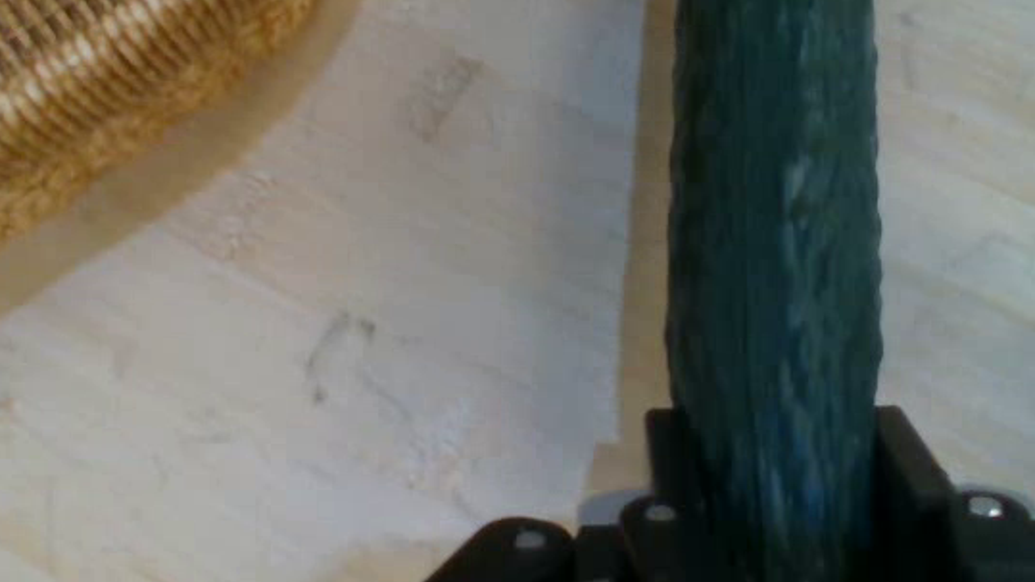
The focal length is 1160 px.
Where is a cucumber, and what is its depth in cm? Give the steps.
Position in the image: (774, 340)
Edge pixels: (670, 238), (879, 233)
Apparent size = √((879 − 670)² + (238 − 233)²) = 209 px
Physical size ≈ 3.1 cm
Distance = focal length × physical size / apparent size = 1160 × 3.1 / 209 = 17.2 cm
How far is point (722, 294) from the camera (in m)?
0.169
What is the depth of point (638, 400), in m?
0.247
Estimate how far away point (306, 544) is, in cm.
24.4
